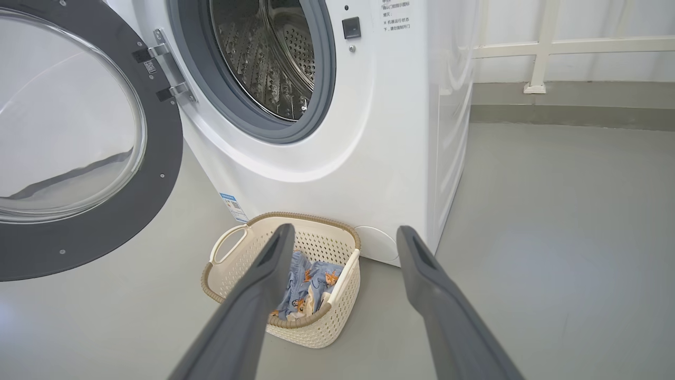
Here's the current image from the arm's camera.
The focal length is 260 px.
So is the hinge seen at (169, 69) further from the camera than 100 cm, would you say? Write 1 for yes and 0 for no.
0

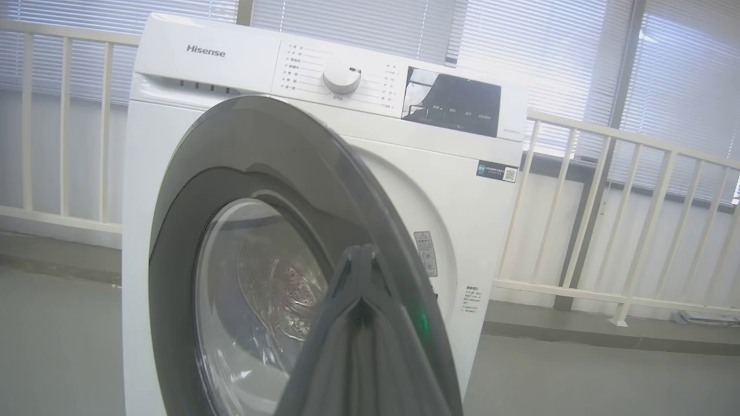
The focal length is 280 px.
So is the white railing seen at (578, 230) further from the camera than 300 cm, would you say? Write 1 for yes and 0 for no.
0

